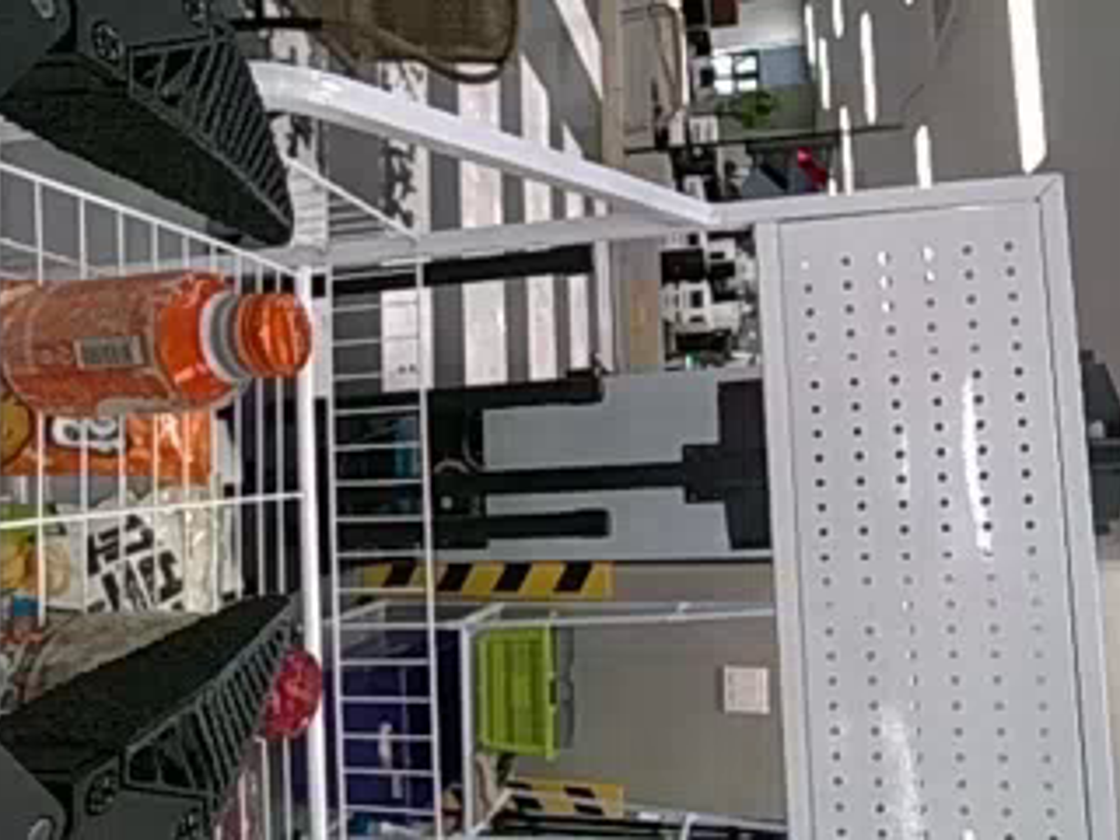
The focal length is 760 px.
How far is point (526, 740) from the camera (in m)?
1.885
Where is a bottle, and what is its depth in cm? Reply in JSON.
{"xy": [120, 344], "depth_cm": 31.5}
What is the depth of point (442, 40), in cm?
158.4
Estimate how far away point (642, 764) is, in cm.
214.1
